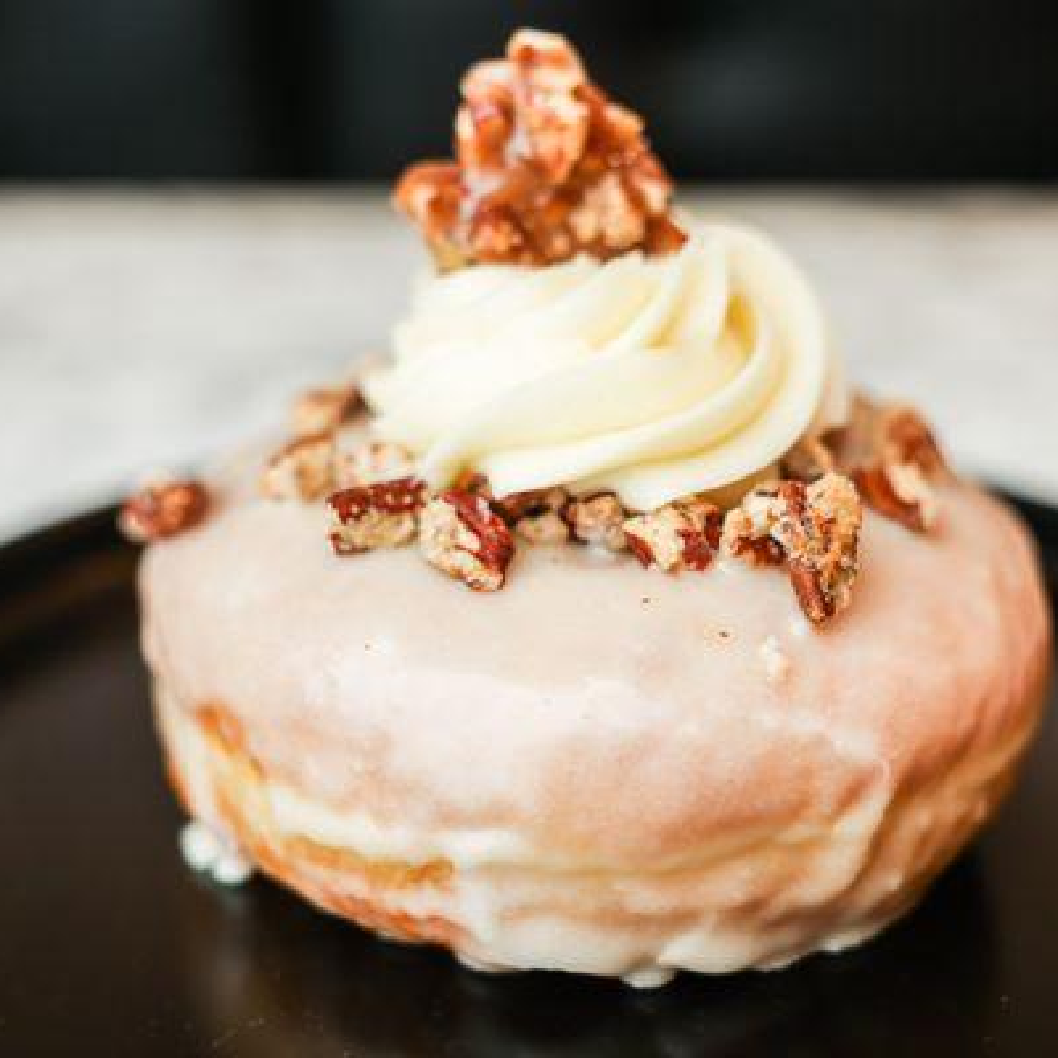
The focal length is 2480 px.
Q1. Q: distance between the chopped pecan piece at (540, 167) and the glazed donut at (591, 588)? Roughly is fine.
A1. 0.05 m

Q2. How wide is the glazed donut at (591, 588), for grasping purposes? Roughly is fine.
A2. 0.08 m

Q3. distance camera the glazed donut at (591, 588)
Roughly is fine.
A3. 0.24 m

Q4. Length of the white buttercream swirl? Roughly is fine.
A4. 0.05 m

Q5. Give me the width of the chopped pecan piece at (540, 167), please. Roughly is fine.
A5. 0.03 m

